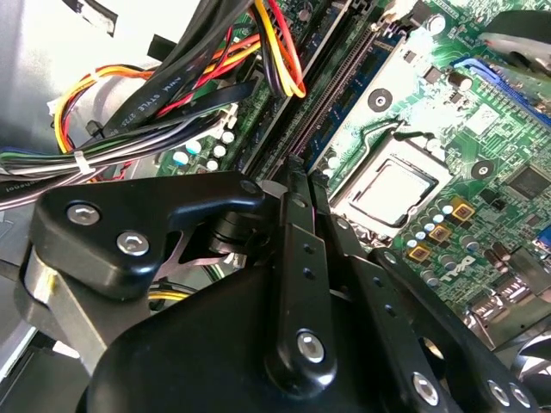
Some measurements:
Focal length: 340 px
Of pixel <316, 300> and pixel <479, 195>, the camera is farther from pixel <479, 195>.
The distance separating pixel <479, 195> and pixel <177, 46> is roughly 18.2 cm.
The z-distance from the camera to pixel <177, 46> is 9.8 cm.
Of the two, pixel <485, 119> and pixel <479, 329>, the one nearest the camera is pixel <485, 119>.
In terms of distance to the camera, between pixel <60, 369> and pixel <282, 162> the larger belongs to pixel <60, 369>.
